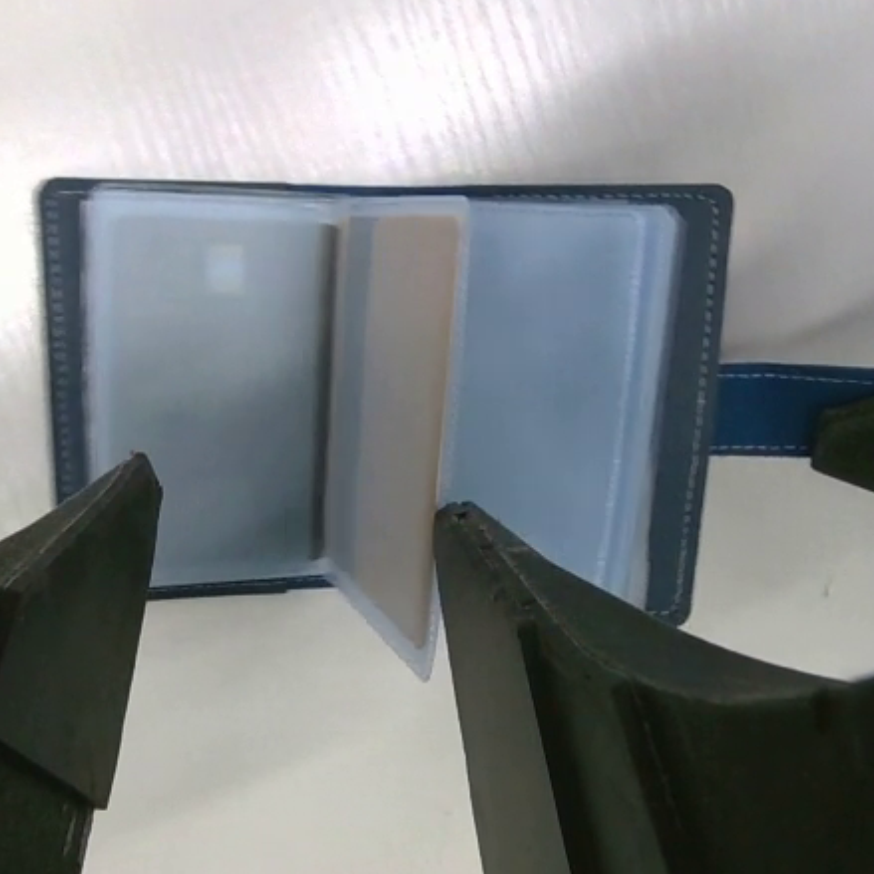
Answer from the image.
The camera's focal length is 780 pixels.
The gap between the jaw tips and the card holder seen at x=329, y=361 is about 57mm.
